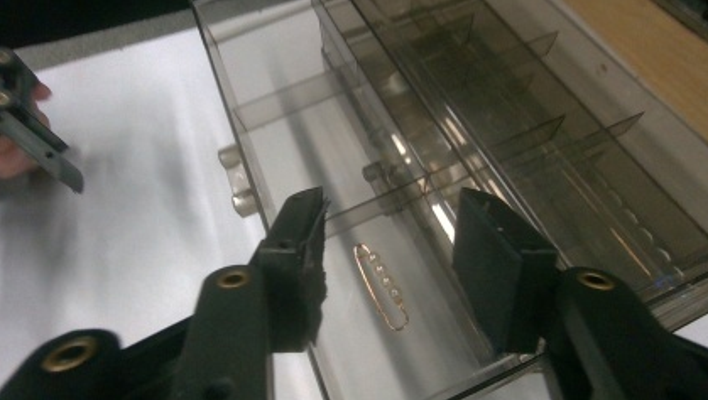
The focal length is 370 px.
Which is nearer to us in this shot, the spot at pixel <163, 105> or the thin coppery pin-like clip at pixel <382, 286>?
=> thin coppery pin-like clip at pixel <382, 286>
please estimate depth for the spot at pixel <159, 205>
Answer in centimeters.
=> 25
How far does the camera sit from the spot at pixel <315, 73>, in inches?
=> 12
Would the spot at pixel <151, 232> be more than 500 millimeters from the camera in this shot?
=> no
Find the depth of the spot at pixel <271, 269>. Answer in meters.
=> 0.07
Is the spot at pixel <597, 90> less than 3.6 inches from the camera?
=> no
